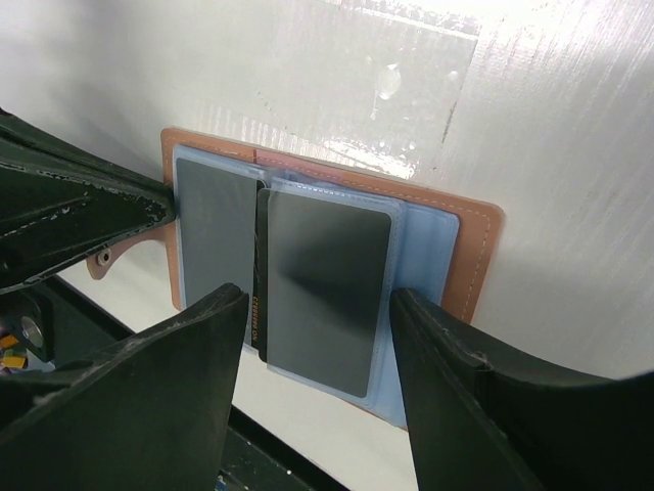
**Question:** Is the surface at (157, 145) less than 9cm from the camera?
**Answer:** No

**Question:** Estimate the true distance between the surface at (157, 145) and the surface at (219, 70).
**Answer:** Close to 5.7cm.

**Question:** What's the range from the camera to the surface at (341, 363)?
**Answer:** Estimated at 17.4cm.

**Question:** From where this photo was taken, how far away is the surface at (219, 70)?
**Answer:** Its depth is about 17.0cm.

